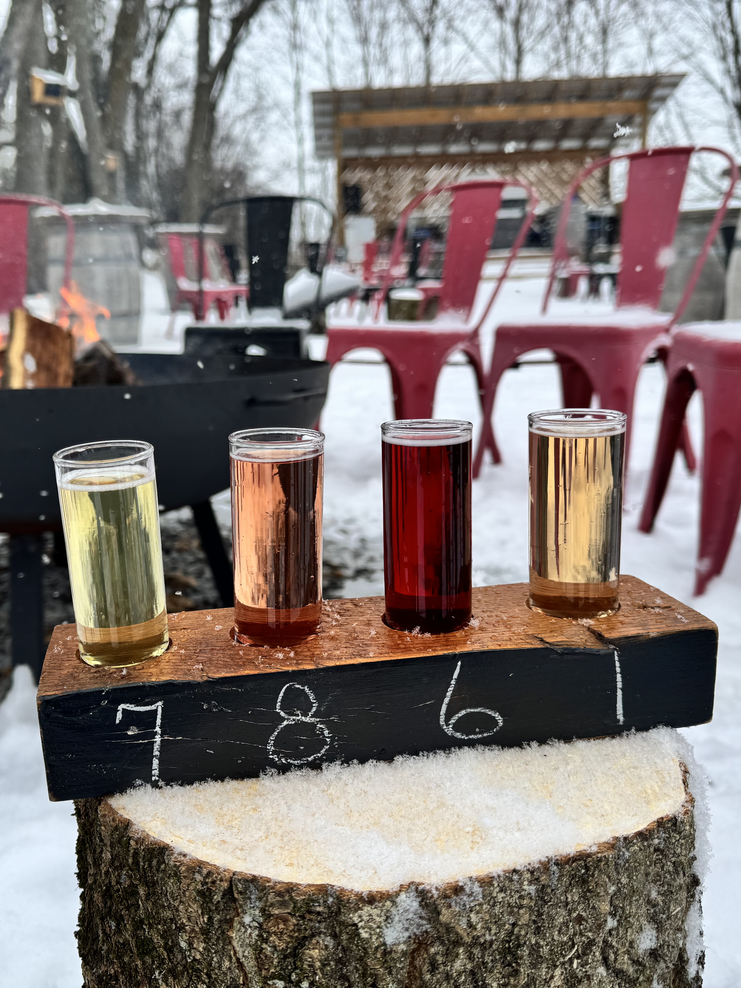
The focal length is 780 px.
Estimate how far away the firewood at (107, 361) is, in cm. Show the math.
Edge pixels: (72, 380), (137, 380)
Physical size: about 16.0 cm
Size in pixels = 137 - 72 = 65 px
Distance from the camera = focal length * physical size / size in pixels = 780 * 16.0 / 65 = 192.0 cm
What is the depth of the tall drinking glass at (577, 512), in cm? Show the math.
Edge pixels: (577, 409), (577, 617)
Physical size: about 21.5 cm
Size in pixels = 617 - 409 = 208 px
Distance from the camera = focal length * physical size / size in pixels = 780 * 21.5 / 208 = 80.6 cm
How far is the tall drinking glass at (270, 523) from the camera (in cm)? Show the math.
Edge pixels: (276, 427), (276, 645)
Physical size: about 20.9 cm
Size in pixels = 645 - 427 = 218 px
Distance from the camera = focal length * physical size / size in pixels = 780 * 20.9 / 218 = 74.8 cm
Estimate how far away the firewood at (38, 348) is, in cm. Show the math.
Edge pixels: (21, 307), (21, 388)
Physical size: about 19.6 cm
Size in pixels = 388 - 307 = 81 px
Distance from the camera = focal length * physical size / size in pixels = 780 * 19.6 / 81 = 188.7 cm
